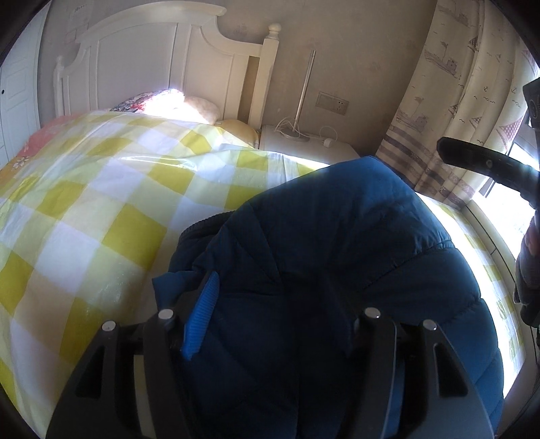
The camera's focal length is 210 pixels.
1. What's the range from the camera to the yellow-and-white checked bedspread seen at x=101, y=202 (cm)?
Depth: 16.2 cm.
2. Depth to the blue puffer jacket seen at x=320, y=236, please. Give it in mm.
It's 131 mm away.
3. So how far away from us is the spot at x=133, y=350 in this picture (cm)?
Close to 6.1 cm.
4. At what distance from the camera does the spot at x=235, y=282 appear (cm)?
Looks like 12.3 cm.
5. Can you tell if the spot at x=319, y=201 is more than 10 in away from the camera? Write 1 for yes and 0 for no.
0
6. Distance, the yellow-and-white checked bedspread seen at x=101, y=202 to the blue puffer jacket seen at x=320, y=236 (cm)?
~21.0 cm
